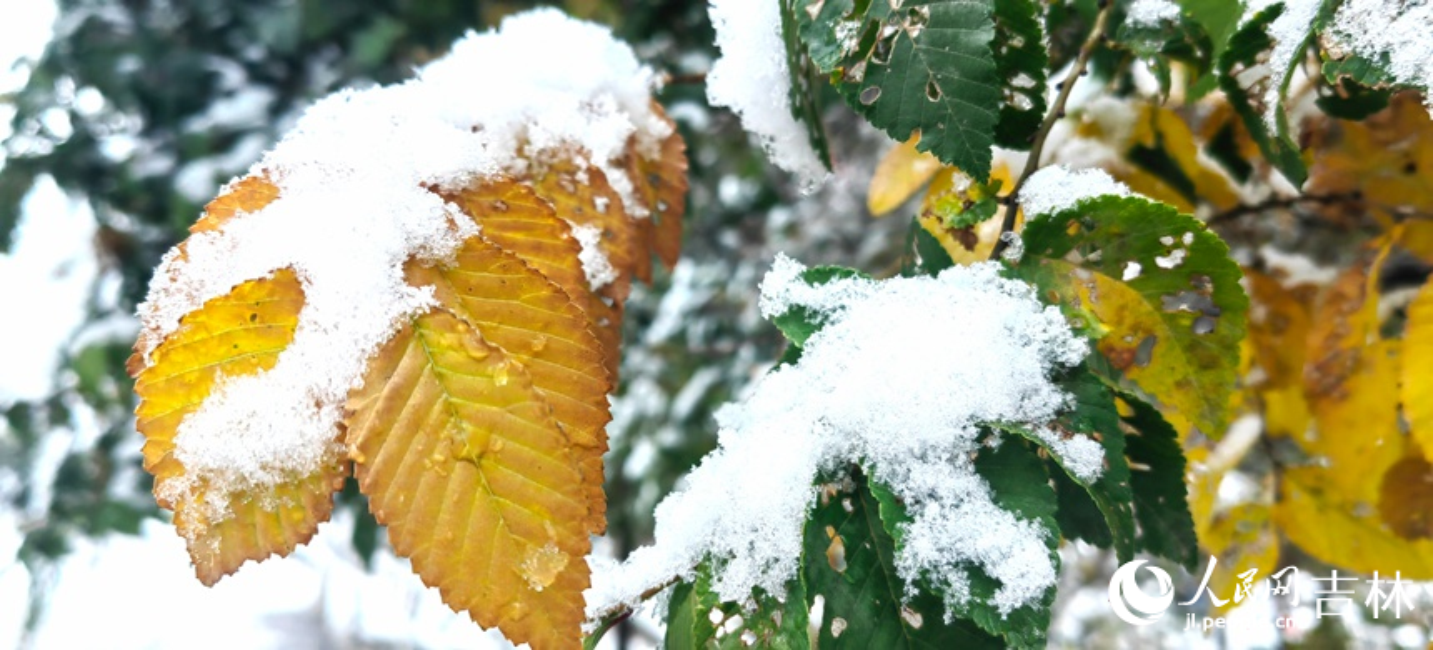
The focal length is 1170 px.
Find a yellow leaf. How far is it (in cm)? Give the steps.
Pixel: (182, 394)
Edge pixels: (222, 297), (235, 567)
Apparent size = √((235 − 222)² + (567 − 297)²) = 270 px
Physical size ≈ 4.1 cm
Distance = focal length × physical size ÷ apparent size = 1170 × 4.1 ÷ 270 = 17.8 cm
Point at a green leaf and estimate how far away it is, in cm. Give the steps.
Pixel: (1150, 305)
Edge pixels: (1063, 210), (1232, 390)
Apparent size = √((1232 − 1063)² + (390 − 210)²) = 247 px
Physical size ≈ 4.4 cm
Distance = focal length × physical size ÷ apparent size = 1170 × 4.4 ÷ 247 = 20.8 cm
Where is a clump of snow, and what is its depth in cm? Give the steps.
Pixel: (382, 225)
Edge pixels: (162, 485), (597, 25)
Apparent size = √((597 − 162)² + (485 − 25)²) = 633 px
Physical size ≈ 10.4 cm
Distance = focal length × physical size ÷ apparent size = 1170 × 10.4 ÷ 633 = 19.2 cm
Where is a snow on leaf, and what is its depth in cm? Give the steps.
Pixel: (873, 437)
Edge pixels: (589, 597), (1063, 322)
Apparent size = √((1063 − 589)² + (597 − 322)²) = 548 px
Physical size ≈ 8.9 cm
Distance = focal length × physical size ÷ apparent size = 1170 × 8.9 ÷ 548 = 19.0 cm
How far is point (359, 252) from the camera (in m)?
0.186
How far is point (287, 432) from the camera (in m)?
0.178
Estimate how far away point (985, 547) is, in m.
0.175
